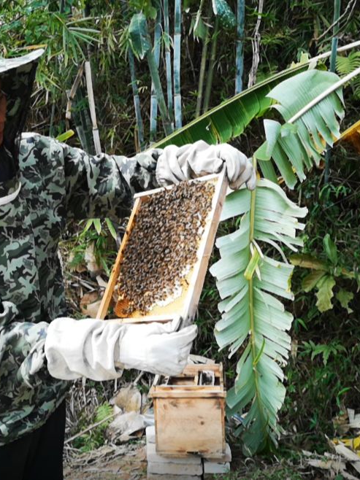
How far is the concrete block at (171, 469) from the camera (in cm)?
390.0
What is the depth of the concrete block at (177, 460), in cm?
393.4
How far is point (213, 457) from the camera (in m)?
3.877
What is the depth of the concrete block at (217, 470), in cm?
390.2
